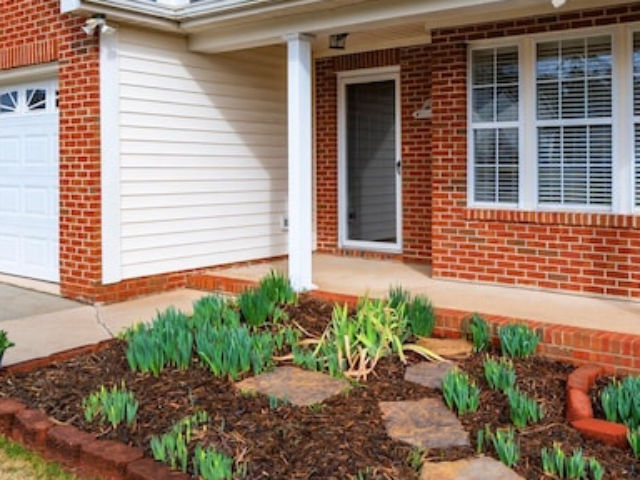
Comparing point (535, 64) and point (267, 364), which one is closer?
point (267, 364)

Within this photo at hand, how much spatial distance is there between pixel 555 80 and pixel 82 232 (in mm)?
5000

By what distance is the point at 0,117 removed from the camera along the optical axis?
9.22 m

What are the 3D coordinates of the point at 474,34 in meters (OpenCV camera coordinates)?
(1.51, -2.02, 6.80)

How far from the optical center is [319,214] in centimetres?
957

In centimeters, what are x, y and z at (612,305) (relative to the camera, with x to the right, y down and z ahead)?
(244, 55, 578)

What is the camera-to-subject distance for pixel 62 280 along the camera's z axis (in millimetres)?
7985

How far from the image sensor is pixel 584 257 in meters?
6.23

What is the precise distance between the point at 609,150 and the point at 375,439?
12.2 feet

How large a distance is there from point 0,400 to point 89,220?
331cm

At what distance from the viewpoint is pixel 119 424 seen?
3.99 metres

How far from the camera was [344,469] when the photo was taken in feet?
11.1

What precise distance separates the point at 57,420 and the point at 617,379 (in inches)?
132

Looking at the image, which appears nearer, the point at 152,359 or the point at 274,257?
the point at 152,359

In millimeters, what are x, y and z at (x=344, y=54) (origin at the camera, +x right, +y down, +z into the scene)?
(312, -2381, 9039)

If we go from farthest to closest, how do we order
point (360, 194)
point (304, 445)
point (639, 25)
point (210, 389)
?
1. point (360, 194)
2. point (639, 25)
3. point (210, 389)
4. point (304, 445)

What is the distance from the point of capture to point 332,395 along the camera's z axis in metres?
4.25

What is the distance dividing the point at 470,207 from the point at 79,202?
406cm

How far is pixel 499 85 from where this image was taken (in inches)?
266

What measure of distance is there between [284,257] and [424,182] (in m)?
2.22

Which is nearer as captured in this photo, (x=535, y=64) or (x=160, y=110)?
(x=535, y=64)

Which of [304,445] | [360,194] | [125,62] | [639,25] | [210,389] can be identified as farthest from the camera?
[360,194]

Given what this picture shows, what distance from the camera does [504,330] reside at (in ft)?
16.1
